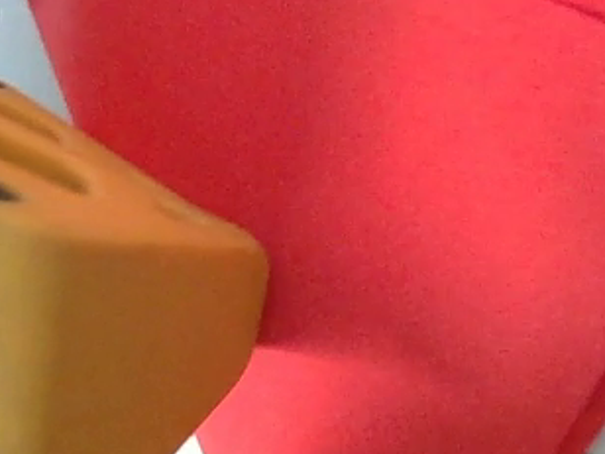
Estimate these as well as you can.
1. how about the spot at pixel (435, 0), is it farther than 160 mm from the camera
Yes or no?
No
2. Along the viewing direction, how far away is the spot at pixel (389, 22)? I need it in millimetres. No need to be exact. Number only.
72
3. Distance of the spot at pixel (358, 313) from the lens? I need it in millimetres. No need to be exact. Number only.
79
4. The spot at pixel (195, 335) is it farther from camera than the spot at pixel (97, 69)? Yes or no?
No
5. How far does the spot at pixel (384, 209) lie from the point of view of this shot? I need it in millimetres. No need to be exact. Number only.
75
6. What's the depth to the spot at pixel (140, 132)? I need it in millimetres. No need to be exact. Number only.
90
